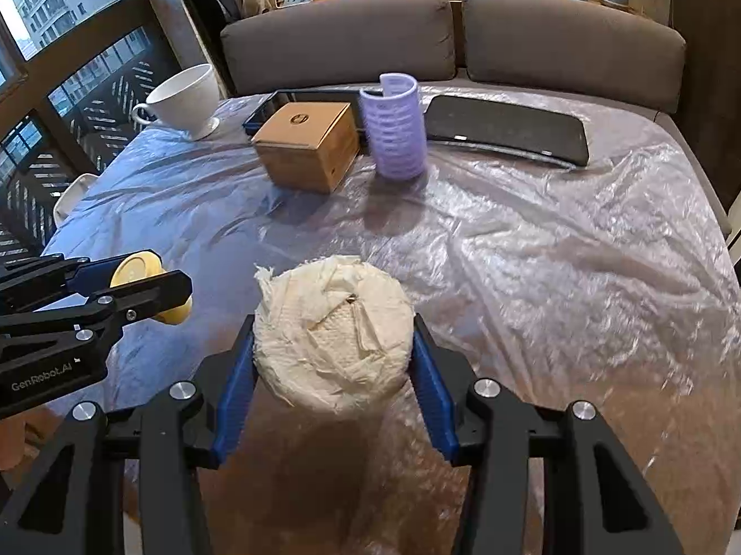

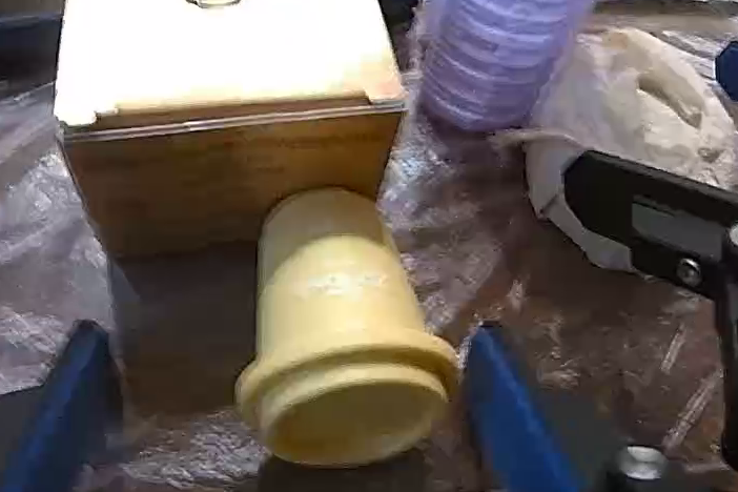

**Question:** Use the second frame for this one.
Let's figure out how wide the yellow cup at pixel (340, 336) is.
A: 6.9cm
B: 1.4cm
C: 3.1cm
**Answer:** C: 3.1cm

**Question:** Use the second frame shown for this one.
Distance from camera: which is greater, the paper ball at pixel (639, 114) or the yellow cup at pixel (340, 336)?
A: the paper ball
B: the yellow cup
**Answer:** A: the paper ball

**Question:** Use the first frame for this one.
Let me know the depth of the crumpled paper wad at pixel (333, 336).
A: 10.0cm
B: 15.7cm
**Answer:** A: 10.0cm

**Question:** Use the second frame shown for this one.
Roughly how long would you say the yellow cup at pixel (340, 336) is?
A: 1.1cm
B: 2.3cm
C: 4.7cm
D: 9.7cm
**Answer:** C: 4.7cm

